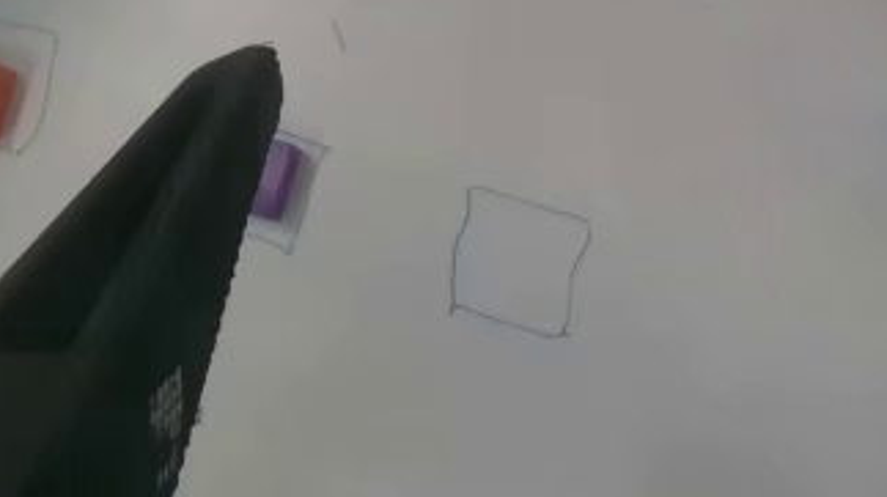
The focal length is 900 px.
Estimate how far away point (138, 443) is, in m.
0.089
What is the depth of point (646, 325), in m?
0.346
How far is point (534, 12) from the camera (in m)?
0.364
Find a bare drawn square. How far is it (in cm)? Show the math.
Pixel: (523, 245)
Edges: (502, 323), (532, 203)
Apparent size = √((532 - 502)² + (323 - 203)²) = 124 px
Actual size ≈ 4.8 cm
Depth = focal length × actual size / apparent size = 900 × 4.8 / 124 = 34.8 cm
